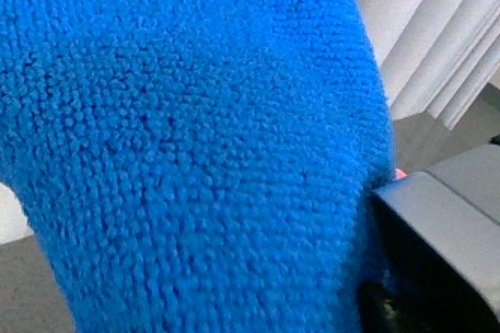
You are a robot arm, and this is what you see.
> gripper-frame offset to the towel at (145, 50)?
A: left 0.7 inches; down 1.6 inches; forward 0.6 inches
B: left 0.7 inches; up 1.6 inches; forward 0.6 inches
B
